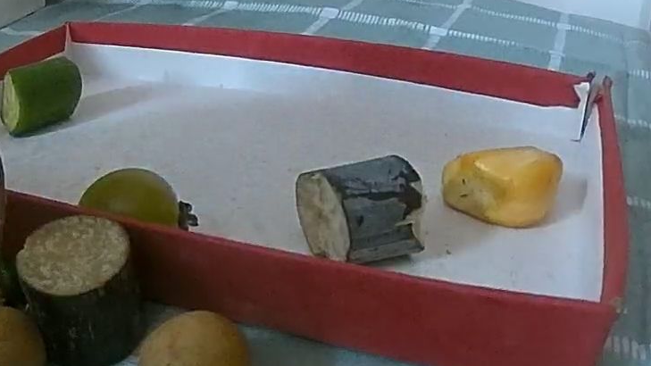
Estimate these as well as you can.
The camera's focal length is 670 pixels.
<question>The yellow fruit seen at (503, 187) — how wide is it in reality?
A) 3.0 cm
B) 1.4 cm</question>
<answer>A</answer>
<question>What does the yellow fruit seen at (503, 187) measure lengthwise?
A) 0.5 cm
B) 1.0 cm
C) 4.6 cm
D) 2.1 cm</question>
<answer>C</answer>
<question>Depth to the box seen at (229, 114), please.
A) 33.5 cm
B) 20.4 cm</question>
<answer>A</answer>
